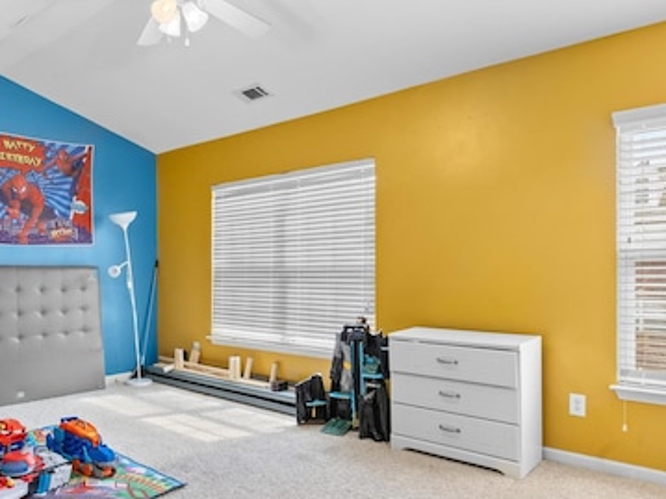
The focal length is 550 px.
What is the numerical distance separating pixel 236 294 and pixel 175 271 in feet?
2.72

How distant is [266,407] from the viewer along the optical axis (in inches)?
167

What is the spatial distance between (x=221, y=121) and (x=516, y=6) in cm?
243

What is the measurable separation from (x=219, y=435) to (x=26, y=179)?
8.84 ft

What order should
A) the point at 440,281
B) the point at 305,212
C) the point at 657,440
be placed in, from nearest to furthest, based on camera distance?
the point at 657,440 → the point at 440,281 → the point at 305,212

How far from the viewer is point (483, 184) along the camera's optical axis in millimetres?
3641

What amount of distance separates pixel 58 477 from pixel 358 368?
2.00 m

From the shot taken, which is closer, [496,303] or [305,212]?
[496,303]

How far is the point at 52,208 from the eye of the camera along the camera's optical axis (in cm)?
449

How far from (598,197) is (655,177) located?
0.85 feet

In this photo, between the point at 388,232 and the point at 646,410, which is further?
the point at 388,232

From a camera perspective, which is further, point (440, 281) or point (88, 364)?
point (88, 364)

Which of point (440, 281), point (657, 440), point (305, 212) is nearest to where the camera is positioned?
point (657, 440)

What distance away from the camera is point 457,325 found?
12.2 feet

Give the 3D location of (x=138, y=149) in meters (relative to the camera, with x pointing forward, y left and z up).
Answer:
(5.26, 1.93, 0.99)

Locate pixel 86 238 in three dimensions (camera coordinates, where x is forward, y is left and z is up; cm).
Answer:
(474, 225, 11)

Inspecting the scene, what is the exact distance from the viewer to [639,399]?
3142mm

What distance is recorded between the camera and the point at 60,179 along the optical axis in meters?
4.56

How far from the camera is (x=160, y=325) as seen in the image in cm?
541

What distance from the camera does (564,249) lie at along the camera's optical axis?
3.36 metres

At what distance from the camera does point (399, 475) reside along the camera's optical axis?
302 cm

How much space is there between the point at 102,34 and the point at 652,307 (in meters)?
3.59

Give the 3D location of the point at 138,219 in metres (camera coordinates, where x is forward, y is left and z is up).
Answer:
(5.24, 1.93, 0.30)
